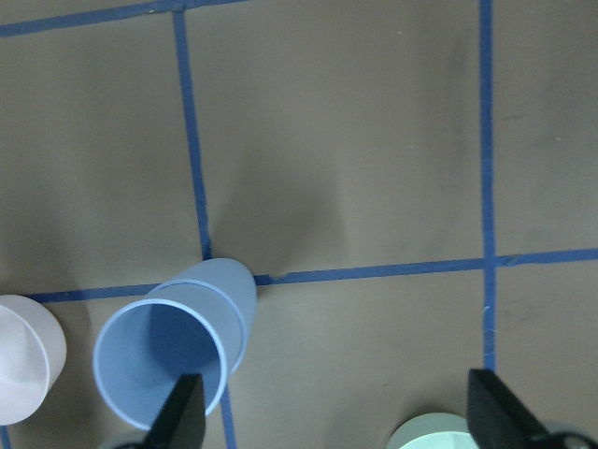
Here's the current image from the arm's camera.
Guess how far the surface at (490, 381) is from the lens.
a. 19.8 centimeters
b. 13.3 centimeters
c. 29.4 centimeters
b. 13.3 centimeters
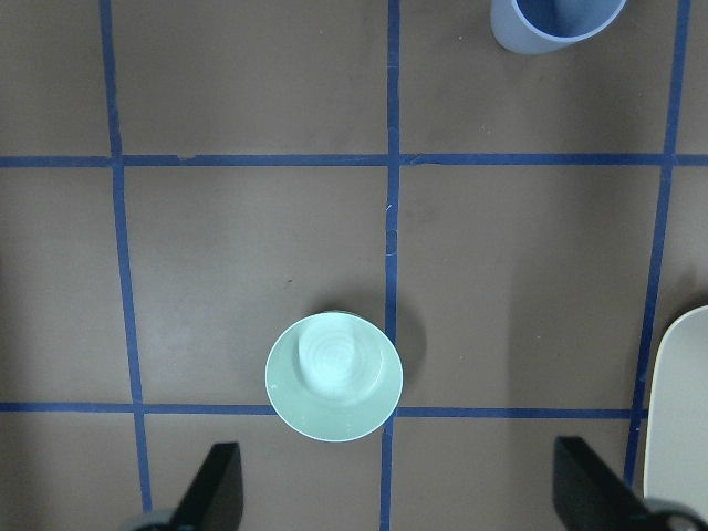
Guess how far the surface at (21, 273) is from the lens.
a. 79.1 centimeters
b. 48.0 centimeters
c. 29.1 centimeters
b. 48.0 centimeters
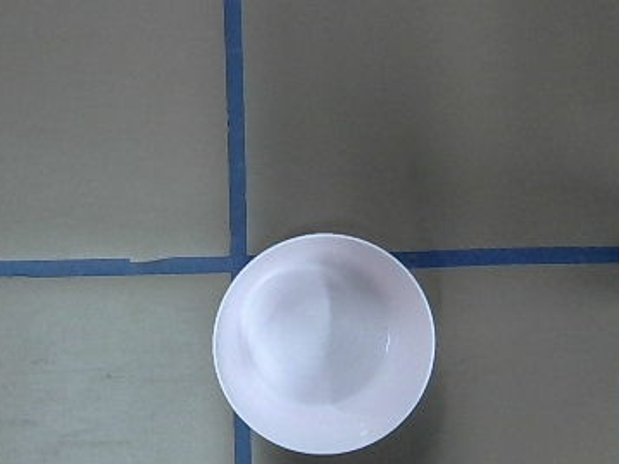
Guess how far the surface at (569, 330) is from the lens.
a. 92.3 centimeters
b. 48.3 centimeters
b. 48.3 centimeters
